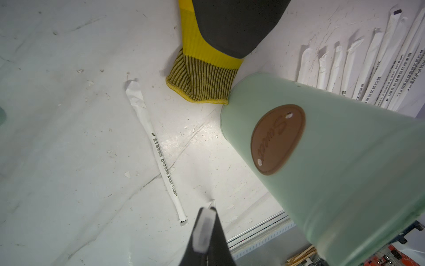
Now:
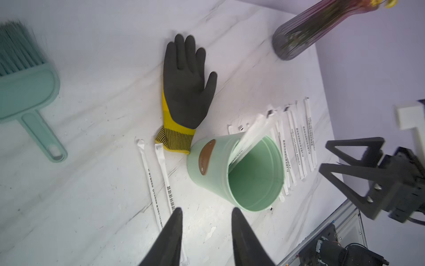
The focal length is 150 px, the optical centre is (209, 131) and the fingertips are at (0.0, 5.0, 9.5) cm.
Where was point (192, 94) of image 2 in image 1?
out of view
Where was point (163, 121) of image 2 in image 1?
[182, 38]
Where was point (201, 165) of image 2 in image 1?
[258, 154]
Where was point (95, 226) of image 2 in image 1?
[101, 196]
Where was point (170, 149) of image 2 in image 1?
[196, 99]
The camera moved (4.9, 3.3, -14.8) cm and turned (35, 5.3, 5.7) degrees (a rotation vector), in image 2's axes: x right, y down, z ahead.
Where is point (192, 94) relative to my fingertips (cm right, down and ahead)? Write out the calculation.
Same point in image 1: out of view, so can't triangulate
Estimated depth ≈ 32.5 cm
Right of the camera ≈ -3.7 cm
Down from the camera ≈ -7.4 cm
From the fingertips = (right, down, depth) - fingertips = (-3.7, -7.4, 32.5) - (0.0, 5.0, 9.5) = (-3.7, -12.4, 23.0) cm
Is that point where the fingertips would close? no
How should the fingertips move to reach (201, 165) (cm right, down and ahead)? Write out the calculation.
Same point in image 1: (258, 154)
Lens distortion: small
Corrected for the turn = (258, 154) rotated by (-35, -5.3, -5.7) degrees = (265, 264)
Disparity in y = 264 - 165 = 99 px
Pixels from centre = 264 - 131 = 133 px
Depth = (focal length × move down - pixels from centre × move ahead) / disparity = (150 × 3.3 - 133 × (-14.8)) / 99 = (495 - (-1968.4)) / 99 = 2463.4 / 99 = 24.9 cm
Right of the camera ≈ -1.2 cm
Down from the camera ≈ 5.4 cm
From the fingertips = (right, down, depth) - fingertips = (-1.2, 5.4, 24.9) - (0.0, 5.0, 9.5) = (-1.2, 0.4, 15.4) cm
Is that point where the fingertips would close? no
